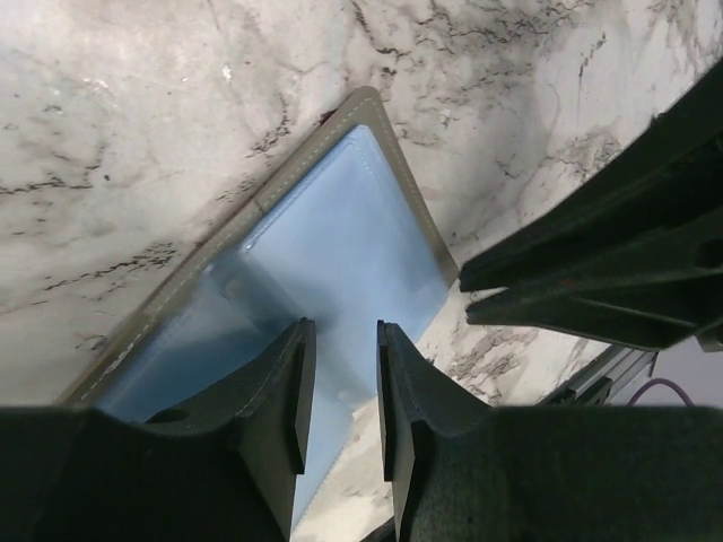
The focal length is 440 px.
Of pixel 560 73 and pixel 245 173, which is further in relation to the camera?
pixel 560 73

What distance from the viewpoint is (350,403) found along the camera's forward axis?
0.187m

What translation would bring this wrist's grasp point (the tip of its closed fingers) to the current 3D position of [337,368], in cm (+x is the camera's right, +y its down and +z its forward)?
(-0.4, 1.7, 2.3)

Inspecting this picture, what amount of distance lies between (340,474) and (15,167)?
173 mm

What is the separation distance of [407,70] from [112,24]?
0.329 feet

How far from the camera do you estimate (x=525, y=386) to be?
13.38 inches

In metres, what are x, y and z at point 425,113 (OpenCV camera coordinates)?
(0.024, -0.066, 0.178)

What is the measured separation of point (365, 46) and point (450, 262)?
0.355ft

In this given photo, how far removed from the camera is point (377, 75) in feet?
0.511

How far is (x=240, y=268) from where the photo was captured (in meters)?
0.136

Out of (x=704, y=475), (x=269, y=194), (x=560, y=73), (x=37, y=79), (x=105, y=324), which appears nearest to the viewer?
(x=704, y=475)

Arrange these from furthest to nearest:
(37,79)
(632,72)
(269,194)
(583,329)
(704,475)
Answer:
(632,72)
(583,329)
(269,194)
(37,79)
(704,475)

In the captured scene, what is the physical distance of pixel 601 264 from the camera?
145 millimetres

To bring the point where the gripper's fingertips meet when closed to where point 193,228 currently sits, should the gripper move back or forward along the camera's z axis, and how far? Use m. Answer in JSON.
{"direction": "back", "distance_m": 0.024}

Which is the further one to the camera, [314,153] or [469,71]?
[469,71]

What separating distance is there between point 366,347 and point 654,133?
12.5 centimetres

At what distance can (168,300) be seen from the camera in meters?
0.125

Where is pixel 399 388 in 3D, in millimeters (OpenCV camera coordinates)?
(7, 22, 88)

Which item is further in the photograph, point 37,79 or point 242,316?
point 242,316

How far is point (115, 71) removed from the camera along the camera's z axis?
0.102m

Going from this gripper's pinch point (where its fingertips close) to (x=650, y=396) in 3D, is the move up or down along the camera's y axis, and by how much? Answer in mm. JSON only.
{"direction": "down", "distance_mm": 164}

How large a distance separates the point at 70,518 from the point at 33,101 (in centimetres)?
9.6

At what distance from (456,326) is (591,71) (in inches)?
7.16

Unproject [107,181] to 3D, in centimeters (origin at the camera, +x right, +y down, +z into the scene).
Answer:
(-6.3, -2.3, 10.7)

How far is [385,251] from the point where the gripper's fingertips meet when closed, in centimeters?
4.1

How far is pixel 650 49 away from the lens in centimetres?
33.1

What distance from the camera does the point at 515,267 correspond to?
17.6 centimetres
